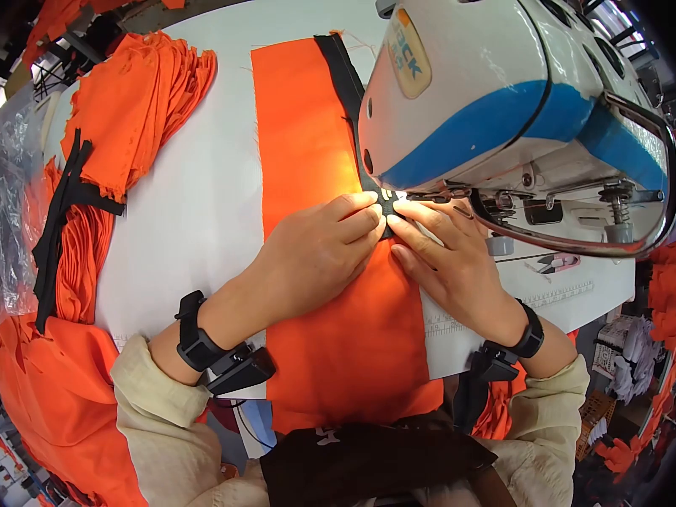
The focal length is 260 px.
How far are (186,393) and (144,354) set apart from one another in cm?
5.4

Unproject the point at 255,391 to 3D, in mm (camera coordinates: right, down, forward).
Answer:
(-88, 149, 242)

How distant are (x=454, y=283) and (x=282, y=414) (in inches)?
13.50

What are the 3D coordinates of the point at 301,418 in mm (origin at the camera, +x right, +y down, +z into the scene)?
(-51, 245, 328)

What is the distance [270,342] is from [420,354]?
0.155 m

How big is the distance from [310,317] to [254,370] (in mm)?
74

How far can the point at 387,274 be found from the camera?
0.803 ft

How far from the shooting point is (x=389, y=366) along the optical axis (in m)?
0.239

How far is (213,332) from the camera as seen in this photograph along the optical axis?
7.21 inches

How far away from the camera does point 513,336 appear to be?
0.205 meters

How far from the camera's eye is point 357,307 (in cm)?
24.1

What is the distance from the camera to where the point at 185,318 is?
18.8 cm

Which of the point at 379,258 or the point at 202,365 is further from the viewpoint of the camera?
the point at 379,258

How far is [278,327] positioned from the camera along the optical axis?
0.248m

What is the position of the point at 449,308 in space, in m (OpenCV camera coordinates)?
(0.102, 0.049, 0.216)

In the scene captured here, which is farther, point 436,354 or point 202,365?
point 436,354

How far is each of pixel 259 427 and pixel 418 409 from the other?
36.1 cm

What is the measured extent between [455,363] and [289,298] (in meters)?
0.207

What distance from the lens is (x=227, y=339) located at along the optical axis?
18.5 centimetres

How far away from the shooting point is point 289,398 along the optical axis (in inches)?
9.50
